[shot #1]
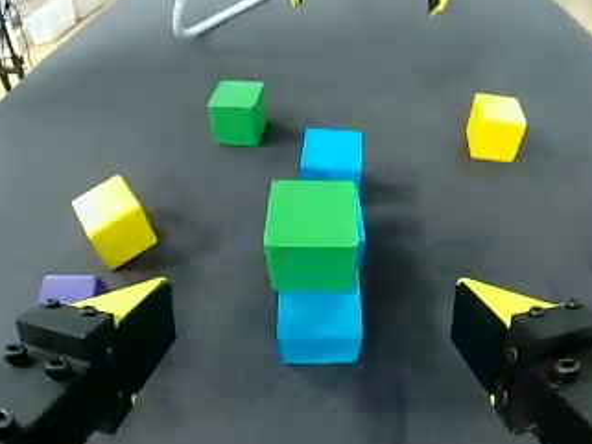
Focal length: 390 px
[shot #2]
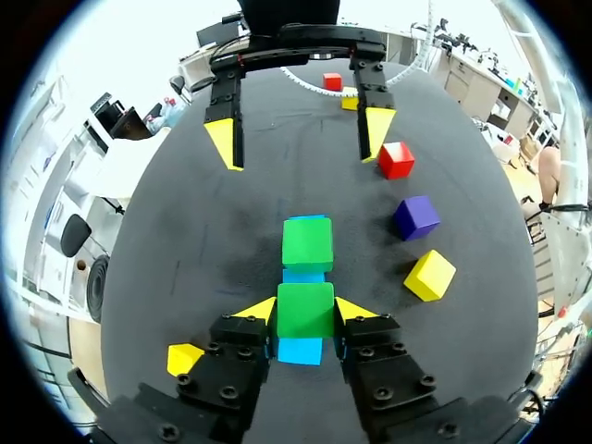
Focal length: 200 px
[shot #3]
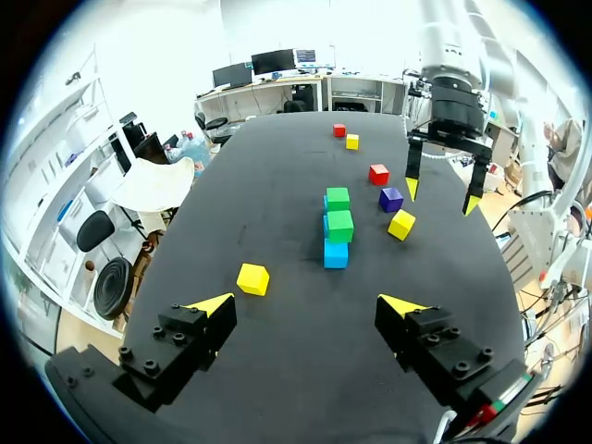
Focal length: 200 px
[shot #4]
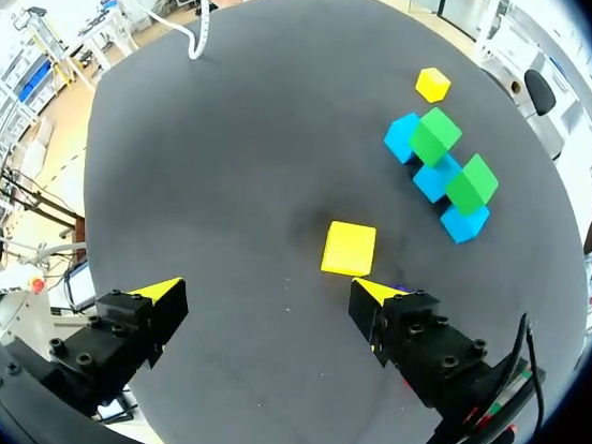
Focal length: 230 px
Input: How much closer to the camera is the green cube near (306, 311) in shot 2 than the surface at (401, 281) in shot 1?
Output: 0.078 m.
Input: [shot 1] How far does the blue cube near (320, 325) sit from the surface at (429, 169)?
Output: 0.131 m.
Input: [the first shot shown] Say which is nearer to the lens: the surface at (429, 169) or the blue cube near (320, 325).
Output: The blue cube near (320, 325).
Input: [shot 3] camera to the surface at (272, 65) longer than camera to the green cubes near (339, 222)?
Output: Yes.
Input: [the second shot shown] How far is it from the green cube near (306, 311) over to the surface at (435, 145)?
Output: 0.292 m.
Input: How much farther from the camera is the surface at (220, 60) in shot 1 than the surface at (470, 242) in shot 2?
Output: 0.157 m.
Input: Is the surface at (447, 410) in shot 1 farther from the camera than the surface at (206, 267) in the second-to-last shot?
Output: No.
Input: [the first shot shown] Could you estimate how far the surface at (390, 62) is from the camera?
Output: 0.307 m.
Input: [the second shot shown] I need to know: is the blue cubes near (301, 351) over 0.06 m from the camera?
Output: Yes.
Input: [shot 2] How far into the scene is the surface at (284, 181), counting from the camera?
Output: 0.222 m.
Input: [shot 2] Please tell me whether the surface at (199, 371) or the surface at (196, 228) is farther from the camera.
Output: The surface at (196, 228).
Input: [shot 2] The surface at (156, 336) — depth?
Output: 0.152 m.
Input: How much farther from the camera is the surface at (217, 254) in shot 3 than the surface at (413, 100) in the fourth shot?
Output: 0.081 m.
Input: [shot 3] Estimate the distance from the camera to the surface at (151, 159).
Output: 1.218 m.
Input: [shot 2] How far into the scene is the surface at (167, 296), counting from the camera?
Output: 0.174 m.
